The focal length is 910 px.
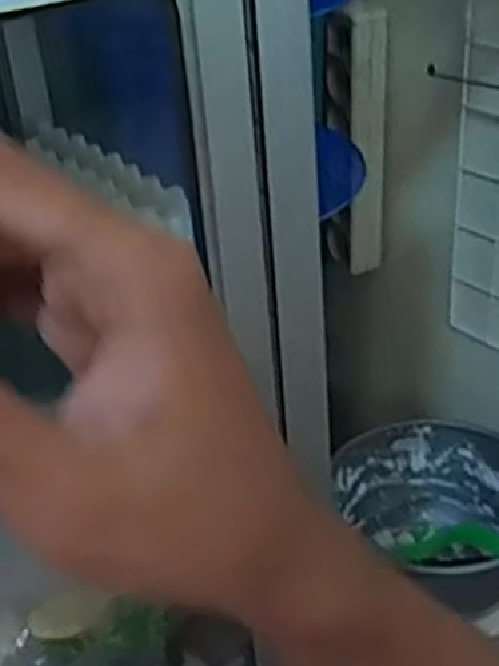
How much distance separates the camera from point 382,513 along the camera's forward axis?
2.952 ft

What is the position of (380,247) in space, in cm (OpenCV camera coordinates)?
(13.5, -8.8, 93.3)

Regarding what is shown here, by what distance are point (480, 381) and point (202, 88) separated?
63.3 cm

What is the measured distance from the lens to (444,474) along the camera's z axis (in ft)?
2.945

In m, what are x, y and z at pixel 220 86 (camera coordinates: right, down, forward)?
(-0.011, -0.095, 0.348)

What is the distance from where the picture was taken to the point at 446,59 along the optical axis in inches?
31.18

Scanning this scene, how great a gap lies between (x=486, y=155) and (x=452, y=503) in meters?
0.339

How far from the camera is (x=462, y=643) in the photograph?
0.264 metres

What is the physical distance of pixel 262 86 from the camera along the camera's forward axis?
35.8 centimetres

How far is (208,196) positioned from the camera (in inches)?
14.36

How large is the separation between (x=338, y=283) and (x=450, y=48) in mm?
275

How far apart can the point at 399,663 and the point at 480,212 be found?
64.3 cm

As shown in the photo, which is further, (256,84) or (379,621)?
(256,84)

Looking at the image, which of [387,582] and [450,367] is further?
[450,367]

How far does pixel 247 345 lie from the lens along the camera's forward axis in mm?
408

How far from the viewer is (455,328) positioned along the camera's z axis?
0.908 m

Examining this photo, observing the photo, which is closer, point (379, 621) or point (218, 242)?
point (379, 621)

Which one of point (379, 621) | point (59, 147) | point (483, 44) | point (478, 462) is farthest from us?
point (478, 462)

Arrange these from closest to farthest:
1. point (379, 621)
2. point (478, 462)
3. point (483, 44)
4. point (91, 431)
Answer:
1. point (91, 431)
2. point (379, 621)
3. point (483, 44)
4. point (478, 462)

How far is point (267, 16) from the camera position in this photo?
34.7cm

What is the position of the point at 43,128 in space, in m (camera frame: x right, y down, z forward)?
(-0.133, -0.132, 0.583)

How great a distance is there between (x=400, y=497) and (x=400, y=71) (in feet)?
1.340

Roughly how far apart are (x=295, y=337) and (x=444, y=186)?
0.478 metres
